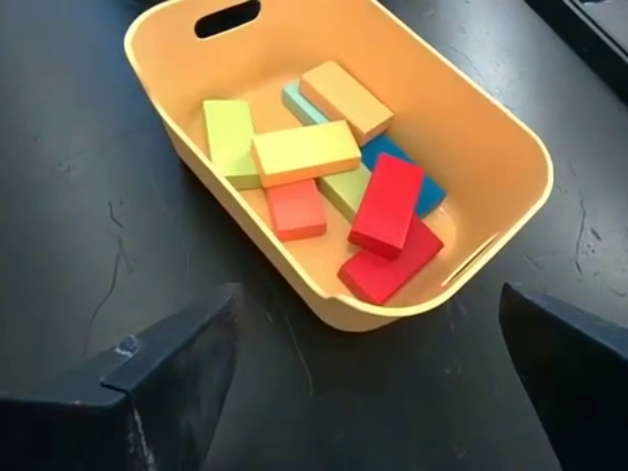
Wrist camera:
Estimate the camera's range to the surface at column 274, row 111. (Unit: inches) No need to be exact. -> It's about 12 inches away.
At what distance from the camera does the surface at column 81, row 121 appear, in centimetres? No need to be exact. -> 28 centimetres or so.
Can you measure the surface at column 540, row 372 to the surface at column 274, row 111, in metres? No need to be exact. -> Close to 0.25 metres.
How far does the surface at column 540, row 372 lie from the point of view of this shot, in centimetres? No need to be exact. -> It's about 9 centimetres away.
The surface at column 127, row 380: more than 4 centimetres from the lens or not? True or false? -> true
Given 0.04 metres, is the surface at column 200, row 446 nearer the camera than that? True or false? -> false
